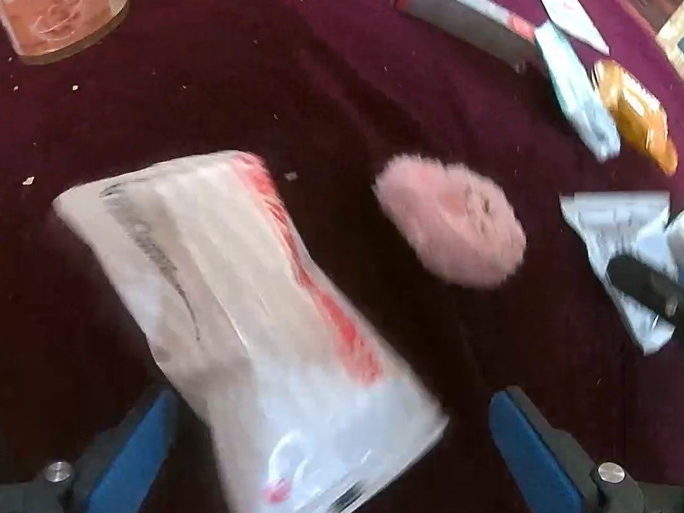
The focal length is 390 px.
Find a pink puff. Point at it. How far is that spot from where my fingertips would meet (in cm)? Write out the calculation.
Where the fingertips would meet: pixel (333, 377), depth ≈ 13.1 cm
Pink puff: pixel (453, 213), depth ≈ 11.8 cm
Forward = object depth - fingertip depth = 11.8 - 13.1 = -1.3 cm
Right of the fingertips ≈ 3.7 cm
Down from the fingertips ≈ -5.4 cm
Distance = √(forward² + right² + down²) = √((-1.3)² + 3.7² + (-5.4)²) = 6.7 cm
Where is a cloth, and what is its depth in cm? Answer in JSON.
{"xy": [264, 37], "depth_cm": 17.8}
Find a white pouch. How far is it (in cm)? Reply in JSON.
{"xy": [282, 317], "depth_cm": 9.9}
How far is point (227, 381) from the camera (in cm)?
9.1
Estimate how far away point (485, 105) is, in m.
0.185
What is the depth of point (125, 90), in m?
0.153
